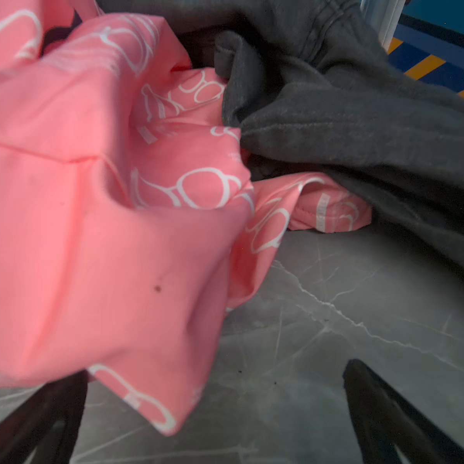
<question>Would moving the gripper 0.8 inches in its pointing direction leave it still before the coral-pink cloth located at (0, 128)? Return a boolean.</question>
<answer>False</answer>
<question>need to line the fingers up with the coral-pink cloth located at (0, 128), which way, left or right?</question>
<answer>left</answer>
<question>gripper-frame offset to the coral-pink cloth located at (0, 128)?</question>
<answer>Left 2.1 inches / up 3.1 inches / forward 0.3 inches</answer>
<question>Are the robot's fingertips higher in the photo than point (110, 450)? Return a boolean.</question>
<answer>True</answer>
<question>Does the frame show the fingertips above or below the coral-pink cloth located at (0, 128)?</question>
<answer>Below</answer>
